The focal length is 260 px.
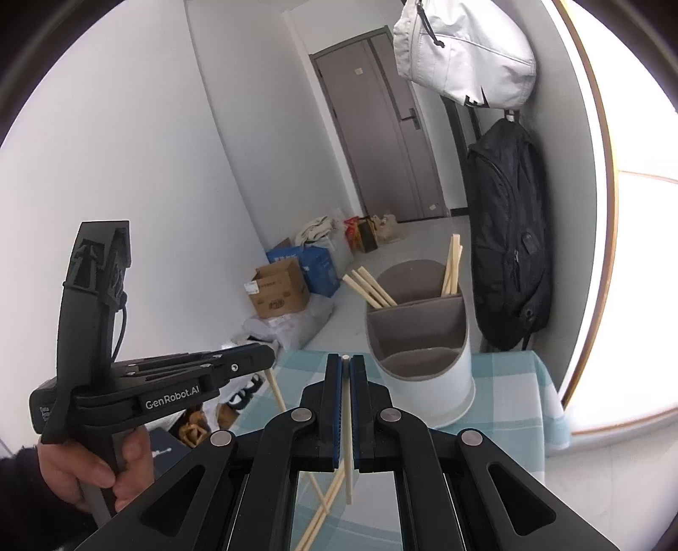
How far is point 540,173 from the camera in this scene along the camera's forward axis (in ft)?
1.055

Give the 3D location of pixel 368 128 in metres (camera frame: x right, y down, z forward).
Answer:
(0.202, -1.596, 2.137)

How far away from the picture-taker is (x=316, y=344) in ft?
4.021

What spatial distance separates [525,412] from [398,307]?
0.212 m

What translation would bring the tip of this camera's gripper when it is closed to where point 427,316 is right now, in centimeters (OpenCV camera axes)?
(8.7, -1.3, 14.6)

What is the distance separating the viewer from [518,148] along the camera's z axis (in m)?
0.319

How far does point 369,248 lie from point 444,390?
6.190ft

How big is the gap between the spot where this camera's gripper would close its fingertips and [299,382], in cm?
33.0

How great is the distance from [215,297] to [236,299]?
12.9 centimetres

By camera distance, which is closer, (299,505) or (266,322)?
(299,505)

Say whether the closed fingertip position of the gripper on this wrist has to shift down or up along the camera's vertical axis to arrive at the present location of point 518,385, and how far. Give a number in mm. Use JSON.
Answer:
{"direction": "down", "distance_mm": 84}

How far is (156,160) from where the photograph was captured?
833 millimetres

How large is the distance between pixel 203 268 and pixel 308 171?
4.136 feet

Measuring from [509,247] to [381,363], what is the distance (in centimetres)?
30.1

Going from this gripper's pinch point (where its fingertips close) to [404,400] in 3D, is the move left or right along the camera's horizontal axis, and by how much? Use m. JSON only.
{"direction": "right", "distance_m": 0.062}

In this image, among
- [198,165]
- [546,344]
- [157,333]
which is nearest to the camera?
[546,344]

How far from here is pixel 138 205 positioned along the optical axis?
0.791 m

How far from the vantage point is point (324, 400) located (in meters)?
0.087

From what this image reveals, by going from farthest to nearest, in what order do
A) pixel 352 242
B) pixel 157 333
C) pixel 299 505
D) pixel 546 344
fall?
pixel 352 242 → pixel 157 333 → pixel 546 344 → pixel 299 505

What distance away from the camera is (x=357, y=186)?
2515 mm

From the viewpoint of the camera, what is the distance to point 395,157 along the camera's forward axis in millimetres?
2216

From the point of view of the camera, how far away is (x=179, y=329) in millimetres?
977

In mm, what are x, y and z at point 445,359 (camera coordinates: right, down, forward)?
(99, 64, 243)

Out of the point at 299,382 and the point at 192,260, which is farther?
the point at 192,260

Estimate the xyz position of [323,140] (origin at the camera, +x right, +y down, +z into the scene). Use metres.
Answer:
(-0.217, -1.461, 2.157)

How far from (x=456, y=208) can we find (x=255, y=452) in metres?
2.592
